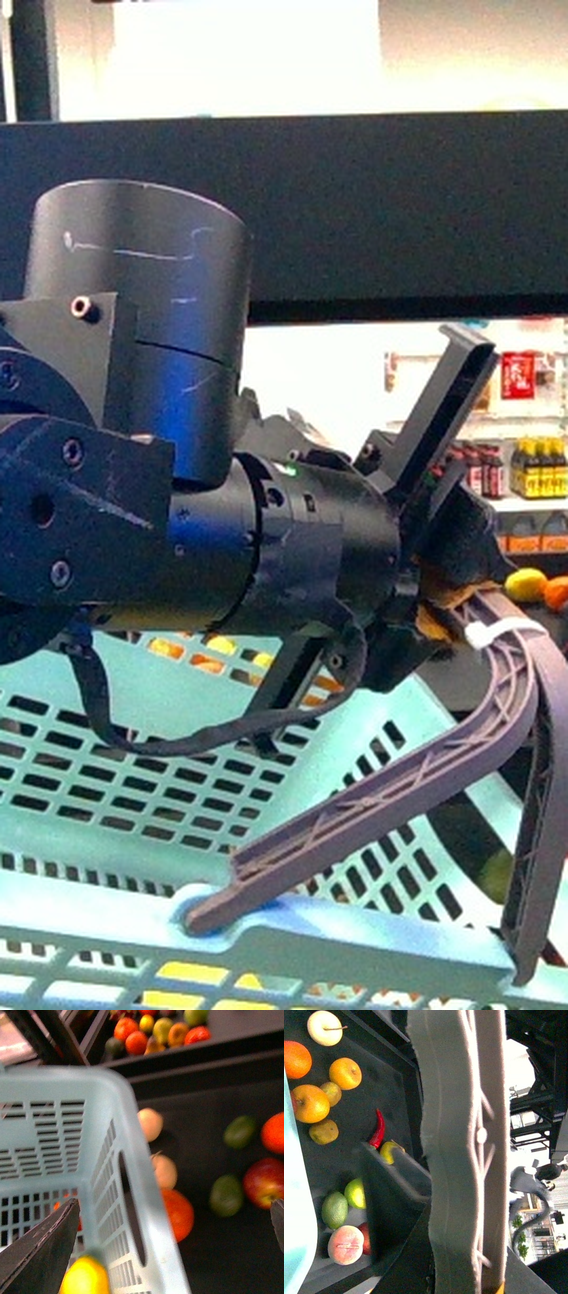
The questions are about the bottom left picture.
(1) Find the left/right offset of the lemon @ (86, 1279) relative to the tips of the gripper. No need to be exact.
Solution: Left by 0.09m
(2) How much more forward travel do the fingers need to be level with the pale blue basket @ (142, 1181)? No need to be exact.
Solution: Around 0.07m
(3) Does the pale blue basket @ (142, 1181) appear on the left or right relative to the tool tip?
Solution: Left
